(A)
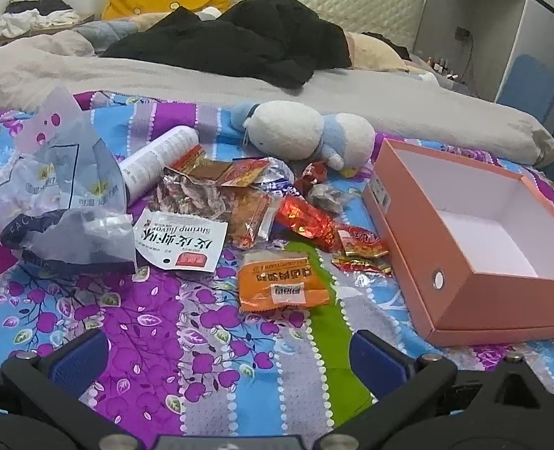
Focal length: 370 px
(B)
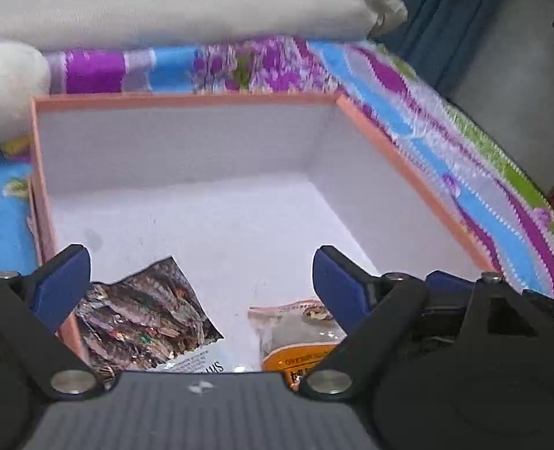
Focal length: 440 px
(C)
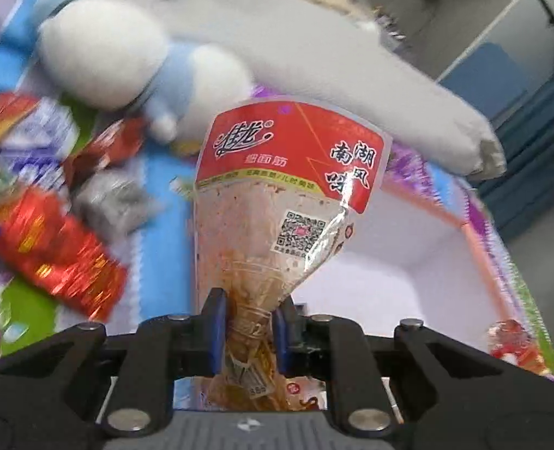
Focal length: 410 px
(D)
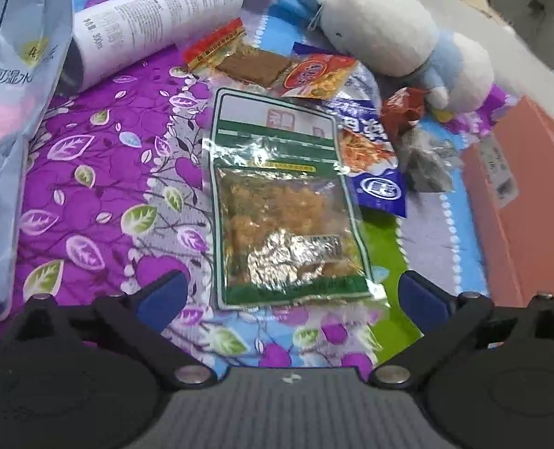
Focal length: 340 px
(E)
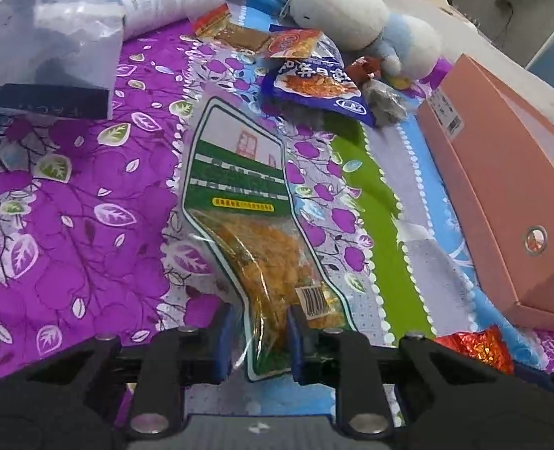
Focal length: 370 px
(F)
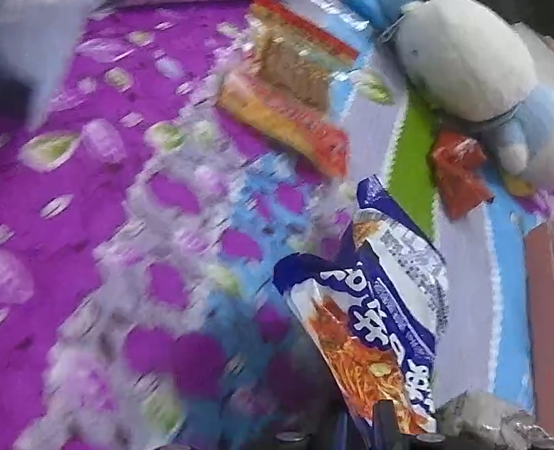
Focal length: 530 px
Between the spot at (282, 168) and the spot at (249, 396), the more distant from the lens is the spot at (282, 168).
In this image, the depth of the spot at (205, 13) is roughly 14 inches.
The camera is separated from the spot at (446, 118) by 18 inches.
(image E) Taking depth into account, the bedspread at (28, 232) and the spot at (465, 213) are 15 inches apart.
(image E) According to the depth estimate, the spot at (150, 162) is 9 inches from the camera.
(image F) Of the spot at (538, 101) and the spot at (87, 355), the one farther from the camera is the spot at (538, 101).
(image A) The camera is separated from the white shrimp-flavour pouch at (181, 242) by 17 inches.
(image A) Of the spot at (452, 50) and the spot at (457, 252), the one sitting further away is the spot at (452, 50).
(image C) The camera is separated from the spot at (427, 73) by 75 inches.
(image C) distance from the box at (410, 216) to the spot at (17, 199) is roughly 16 inches
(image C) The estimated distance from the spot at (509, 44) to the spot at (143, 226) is 82 inches.
